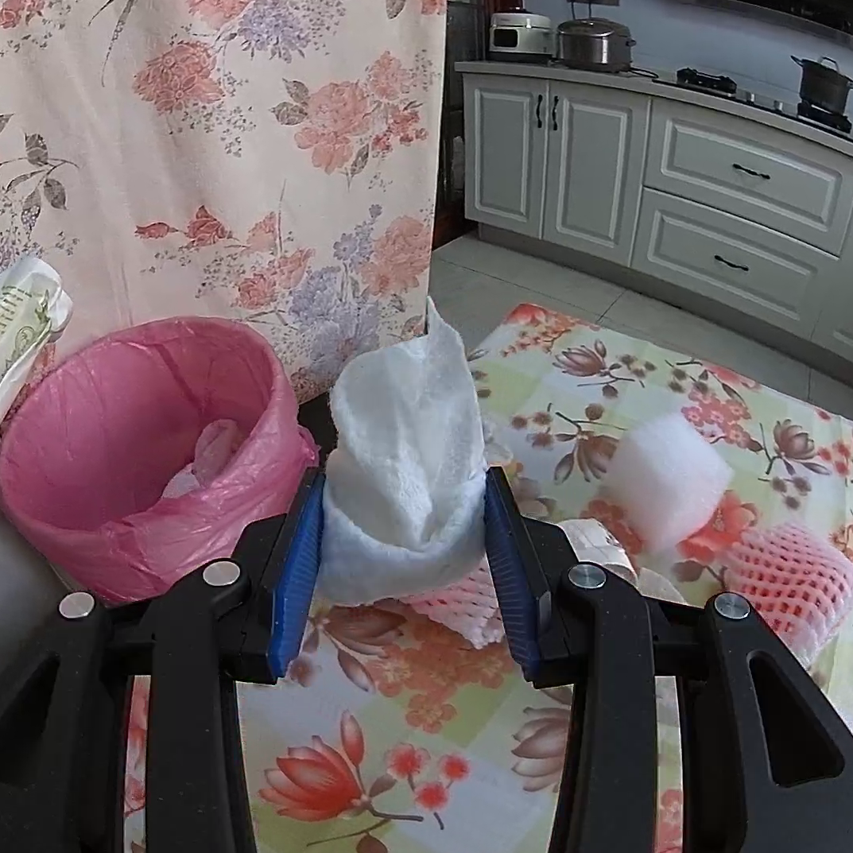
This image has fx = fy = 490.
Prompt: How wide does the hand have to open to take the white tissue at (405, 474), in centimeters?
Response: 3.5 centimeters

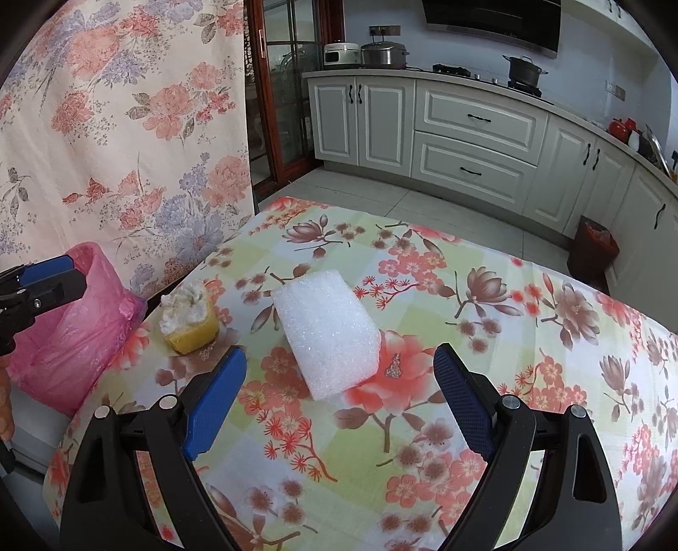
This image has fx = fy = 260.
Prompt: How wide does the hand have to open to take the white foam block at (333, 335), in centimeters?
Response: 5.0 centimeters

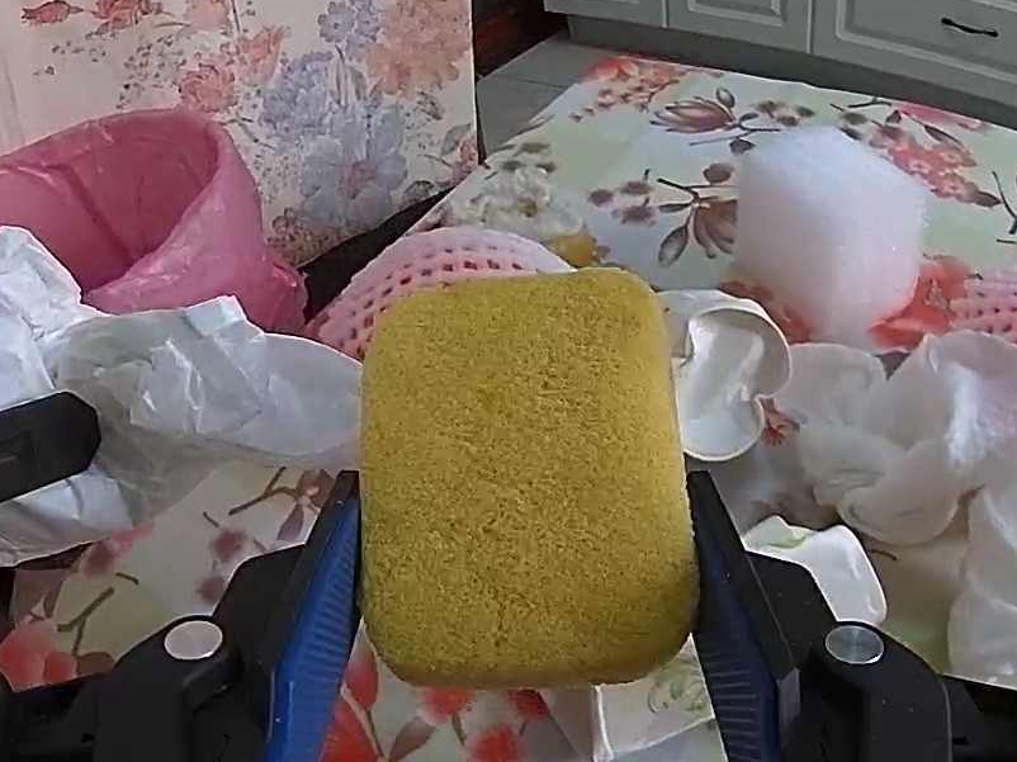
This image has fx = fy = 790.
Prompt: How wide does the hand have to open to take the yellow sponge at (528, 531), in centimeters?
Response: 4.7 centimeters

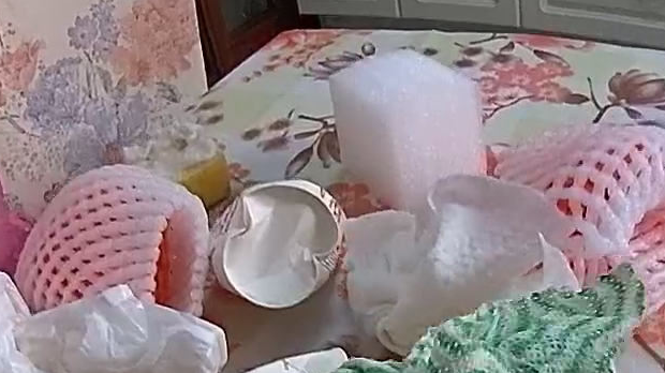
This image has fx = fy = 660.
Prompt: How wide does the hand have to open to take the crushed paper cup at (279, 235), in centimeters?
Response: 5.3 centimeters

